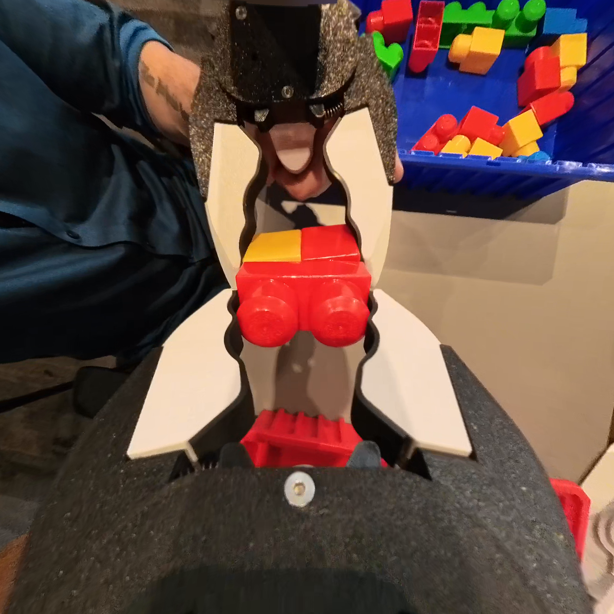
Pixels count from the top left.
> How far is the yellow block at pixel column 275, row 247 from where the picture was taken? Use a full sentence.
From where the picture was taken, the yellow block at pixel column 275, row 247 is about 14.6 centimeters away.
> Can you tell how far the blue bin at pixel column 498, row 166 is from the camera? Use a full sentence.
The camera is separated from the blue bin at pixel column 498, row 166 by 28.5 centimeters.
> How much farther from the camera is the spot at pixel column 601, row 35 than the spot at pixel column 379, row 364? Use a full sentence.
The front-to-back separation from the spot at pixel column 379, row 364 back to the spot at pixel column 601, row 35 is 23.6 centimeters.
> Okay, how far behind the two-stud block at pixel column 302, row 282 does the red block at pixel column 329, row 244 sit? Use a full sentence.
Compared with the two-stud block at pixel column 302, row 282, the red block at pixel column 329, row 244 is farther from the lens by 2.6 centimeters.
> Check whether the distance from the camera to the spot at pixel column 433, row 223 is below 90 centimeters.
Yes
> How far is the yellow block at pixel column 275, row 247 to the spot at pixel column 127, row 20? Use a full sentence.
The estimated distance from the spot at pixel column 127, row 20 to the yellow block at pixel column 275, row 247 is 39.9 centimeters.
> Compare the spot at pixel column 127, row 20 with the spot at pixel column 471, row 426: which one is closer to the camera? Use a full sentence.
Looking at the spot at pixel column 127, row 20 and the spot at pixel column 471, row 426, the camera sits closer to the spot at pixel column 471, row 426.
